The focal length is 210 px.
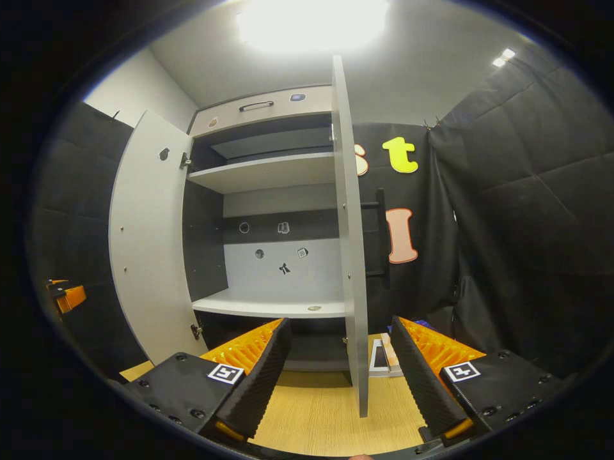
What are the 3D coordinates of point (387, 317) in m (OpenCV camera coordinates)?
(0.416, 0.541, 0.955)

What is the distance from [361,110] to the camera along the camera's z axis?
1.126 metres

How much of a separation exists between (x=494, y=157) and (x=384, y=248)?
77.5 cm

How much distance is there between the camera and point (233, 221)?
2.619 ft

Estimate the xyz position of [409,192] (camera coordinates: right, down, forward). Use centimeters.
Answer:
(55.7, -24.0, 101.6)

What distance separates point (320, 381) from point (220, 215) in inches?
30.92

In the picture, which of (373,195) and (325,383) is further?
(373,195)

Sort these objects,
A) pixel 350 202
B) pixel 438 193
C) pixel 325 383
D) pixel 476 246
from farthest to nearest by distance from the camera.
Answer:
pixel 438 193 → pixel 476 246 → pixel 325 383 → pixel 350 202

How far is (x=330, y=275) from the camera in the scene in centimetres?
71.5

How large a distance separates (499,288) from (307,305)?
82.5 centimetres

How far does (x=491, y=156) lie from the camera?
528 mm

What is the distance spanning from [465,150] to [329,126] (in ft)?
2.244

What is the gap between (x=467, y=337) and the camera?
0.684 metres

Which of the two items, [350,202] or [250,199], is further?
[250,199]

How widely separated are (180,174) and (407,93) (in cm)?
150.4

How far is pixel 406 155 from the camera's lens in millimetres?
1042

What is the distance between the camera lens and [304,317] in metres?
0.450

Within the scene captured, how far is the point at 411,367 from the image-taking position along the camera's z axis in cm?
7.7

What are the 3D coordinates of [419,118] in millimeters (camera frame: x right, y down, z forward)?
(721, -882, 1056)

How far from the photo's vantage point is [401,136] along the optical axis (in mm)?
1061

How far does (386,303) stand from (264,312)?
0.752m

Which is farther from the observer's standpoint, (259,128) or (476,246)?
(476,246)

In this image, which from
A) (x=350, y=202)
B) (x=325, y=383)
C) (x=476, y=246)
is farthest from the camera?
(x=476, y=246)
